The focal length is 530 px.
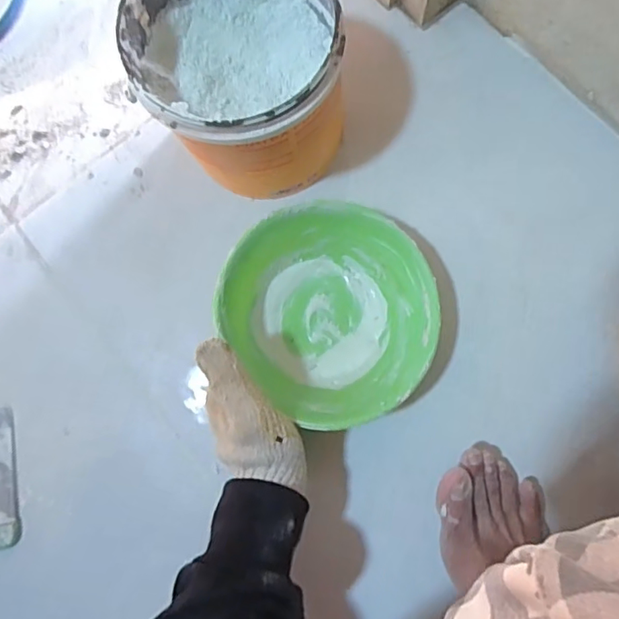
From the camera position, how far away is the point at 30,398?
0.503 m

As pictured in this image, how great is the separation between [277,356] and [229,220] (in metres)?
0.154

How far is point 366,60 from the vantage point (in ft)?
1.655

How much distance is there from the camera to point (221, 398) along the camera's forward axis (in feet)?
1.210

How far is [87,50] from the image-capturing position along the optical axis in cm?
52.7

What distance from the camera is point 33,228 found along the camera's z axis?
1.710ft

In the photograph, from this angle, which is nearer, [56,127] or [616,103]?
[616,103]

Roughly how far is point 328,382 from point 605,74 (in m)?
0.363

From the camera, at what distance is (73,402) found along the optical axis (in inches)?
19.81

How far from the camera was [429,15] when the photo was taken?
18.93 inches

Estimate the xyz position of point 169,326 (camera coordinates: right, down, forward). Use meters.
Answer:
(-0.126, 0.013, 0.508)

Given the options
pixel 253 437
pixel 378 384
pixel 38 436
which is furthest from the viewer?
pixel 38 436

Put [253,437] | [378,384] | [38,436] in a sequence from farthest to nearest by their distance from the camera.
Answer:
[38,436] > [378,384] > [253,437]

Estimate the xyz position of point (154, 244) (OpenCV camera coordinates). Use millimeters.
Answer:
(-142, -63, 507)

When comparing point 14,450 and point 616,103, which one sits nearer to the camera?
point 616,103

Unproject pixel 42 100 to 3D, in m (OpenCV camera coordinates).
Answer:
(-0.264, -0.210, 0.530)

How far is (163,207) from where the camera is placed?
51.0 centimetres

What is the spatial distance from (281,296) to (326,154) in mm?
134

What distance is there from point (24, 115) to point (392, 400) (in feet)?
1.473

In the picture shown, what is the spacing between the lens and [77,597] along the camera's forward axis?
53.5 cm

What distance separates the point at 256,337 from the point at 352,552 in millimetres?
195

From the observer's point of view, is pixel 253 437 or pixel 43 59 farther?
pixel 43 59

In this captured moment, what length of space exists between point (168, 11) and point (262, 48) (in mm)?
76
